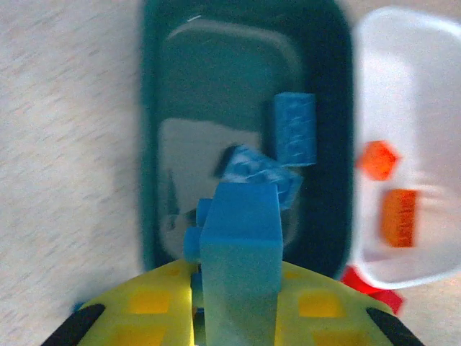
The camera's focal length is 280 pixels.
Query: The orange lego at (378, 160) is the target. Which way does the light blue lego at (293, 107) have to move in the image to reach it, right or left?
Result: Right
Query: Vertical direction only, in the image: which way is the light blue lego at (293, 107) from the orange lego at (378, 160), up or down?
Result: Up
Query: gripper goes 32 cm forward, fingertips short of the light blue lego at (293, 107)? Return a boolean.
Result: False
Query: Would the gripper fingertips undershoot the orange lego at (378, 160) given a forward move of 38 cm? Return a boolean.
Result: False
